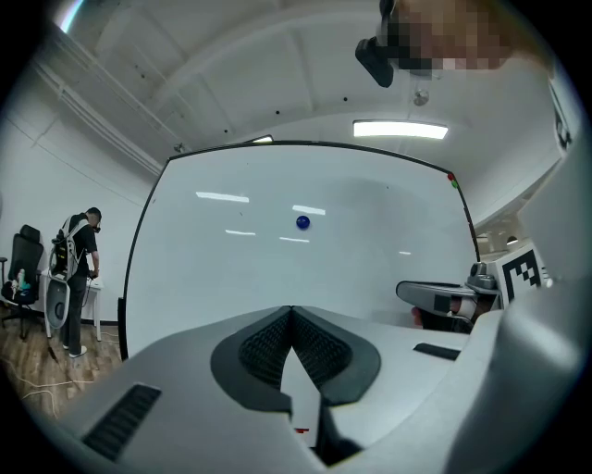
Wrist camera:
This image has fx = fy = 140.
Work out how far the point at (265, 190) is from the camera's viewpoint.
0.338 metres
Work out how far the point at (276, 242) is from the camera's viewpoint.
0.300 metres
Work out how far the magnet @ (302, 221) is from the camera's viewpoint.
0.304 metres
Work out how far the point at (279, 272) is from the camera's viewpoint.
0.282 metres
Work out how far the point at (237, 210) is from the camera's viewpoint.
0.325 metres
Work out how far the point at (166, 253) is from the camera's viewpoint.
0.301 metres
